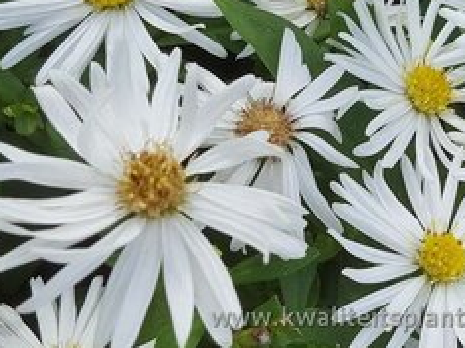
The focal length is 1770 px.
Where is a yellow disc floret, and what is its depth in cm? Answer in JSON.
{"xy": [151, 182], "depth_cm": 24.7}
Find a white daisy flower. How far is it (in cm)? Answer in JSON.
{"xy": [141, 200], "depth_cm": 24.7}
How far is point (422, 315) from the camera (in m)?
0.276
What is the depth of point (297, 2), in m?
0.299
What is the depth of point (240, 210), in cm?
24.9
